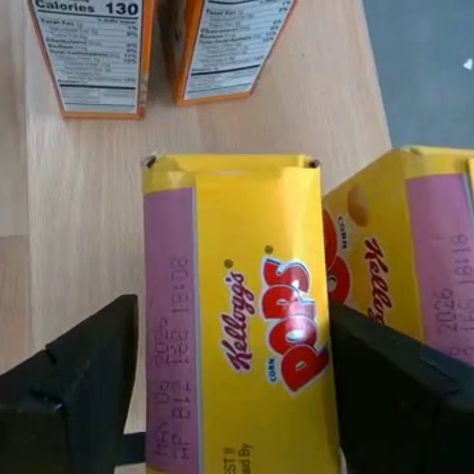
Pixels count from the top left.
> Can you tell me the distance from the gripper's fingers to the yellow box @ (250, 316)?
0.025 metres
